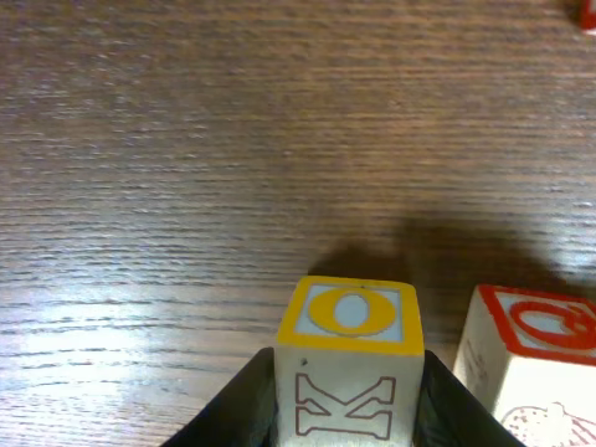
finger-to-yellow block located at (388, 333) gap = 2.0 centimeters
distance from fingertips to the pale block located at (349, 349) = 2.1 centimeters
